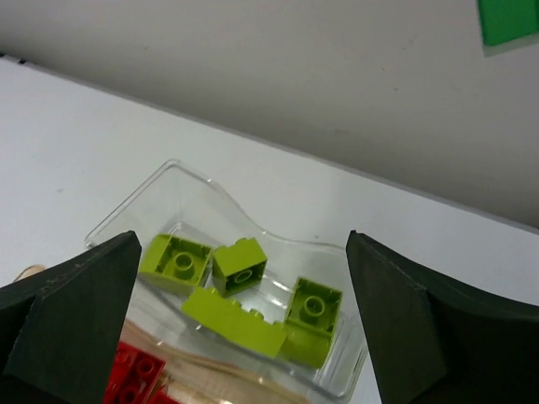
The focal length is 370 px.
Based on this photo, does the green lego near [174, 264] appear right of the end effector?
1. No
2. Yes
1. No
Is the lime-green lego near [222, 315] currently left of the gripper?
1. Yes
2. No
1. Yes
